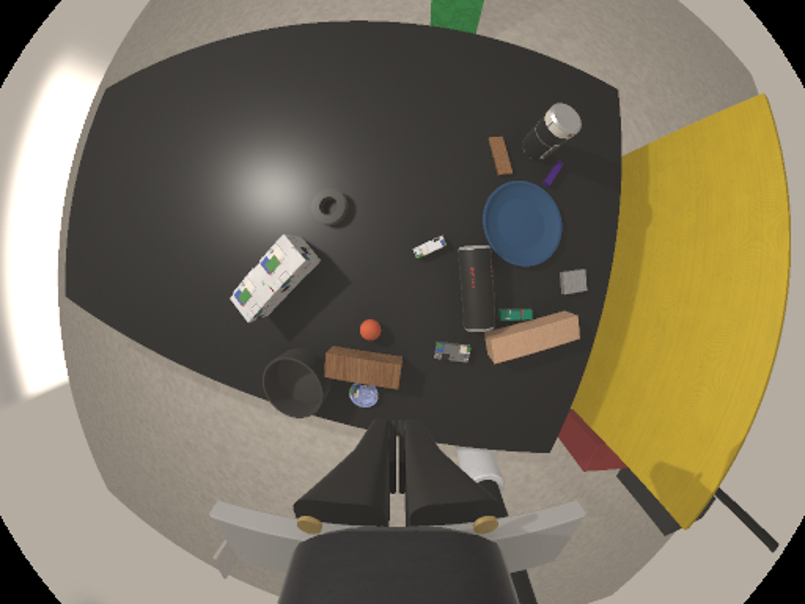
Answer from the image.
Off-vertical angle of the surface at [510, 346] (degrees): 90
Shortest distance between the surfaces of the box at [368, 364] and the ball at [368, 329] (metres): 0.03
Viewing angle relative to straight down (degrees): 8
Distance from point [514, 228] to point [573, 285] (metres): 0.15
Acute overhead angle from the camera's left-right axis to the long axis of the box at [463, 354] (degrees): 8
